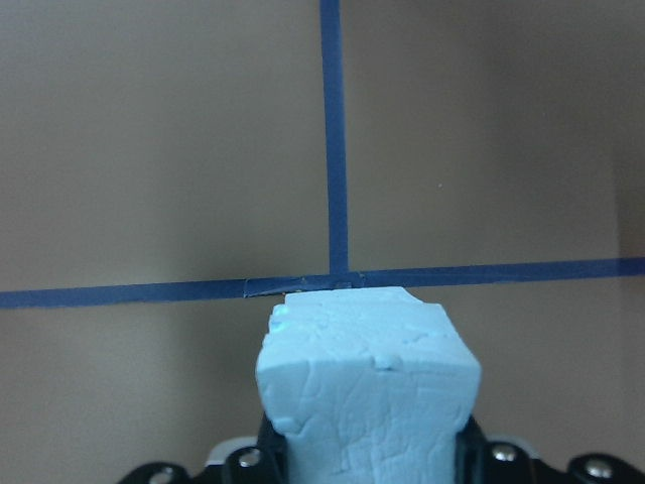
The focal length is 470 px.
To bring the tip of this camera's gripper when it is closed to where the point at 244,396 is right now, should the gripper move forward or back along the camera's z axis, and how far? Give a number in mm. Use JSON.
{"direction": "forward", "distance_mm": 89}

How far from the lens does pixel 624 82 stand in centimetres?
24.7

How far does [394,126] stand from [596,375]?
173mm

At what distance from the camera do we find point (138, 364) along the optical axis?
247mm

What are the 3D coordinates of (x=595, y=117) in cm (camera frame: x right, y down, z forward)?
(14.3, -6.7, 24.8)

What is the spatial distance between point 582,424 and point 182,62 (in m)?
0.29

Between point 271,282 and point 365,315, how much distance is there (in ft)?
0.32

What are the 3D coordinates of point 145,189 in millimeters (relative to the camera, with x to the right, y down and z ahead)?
(-94, -29, 244)

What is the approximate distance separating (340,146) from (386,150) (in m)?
0.03

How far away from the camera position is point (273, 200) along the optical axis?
0.807 feet

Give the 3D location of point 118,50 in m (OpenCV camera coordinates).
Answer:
(-0.107, -0.100, 0.242)

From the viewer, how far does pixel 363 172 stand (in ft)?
0.81

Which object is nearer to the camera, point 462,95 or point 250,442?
point 250,442

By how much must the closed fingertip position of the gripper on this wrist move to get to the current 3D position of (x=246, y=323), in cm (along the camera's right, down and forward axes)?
(-5.4, -1.5, 8.7)

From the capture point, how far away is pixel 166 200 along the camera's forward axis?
245 millimetres

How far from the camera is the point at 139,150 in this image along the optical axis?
243 millimetres

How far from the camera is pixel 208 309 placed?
9.72 inches

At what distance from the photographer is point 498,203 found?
0.25m

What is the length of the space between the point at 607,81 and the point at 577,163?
0.152 ft

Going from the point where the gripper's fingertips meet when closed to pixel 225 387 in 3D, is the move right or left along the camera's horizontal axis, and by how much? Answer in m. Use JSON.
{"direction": "left", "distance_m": 0.066}

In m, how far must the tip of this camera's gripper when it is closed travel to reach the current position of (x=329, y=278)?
0.10

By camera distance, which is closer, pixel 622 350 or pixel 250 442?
pixel 250 442

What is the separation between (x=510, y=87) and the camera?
246 mm

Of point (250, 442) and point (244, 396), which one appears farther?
point (244, 396)

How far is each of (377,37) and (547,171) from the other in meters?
0.12
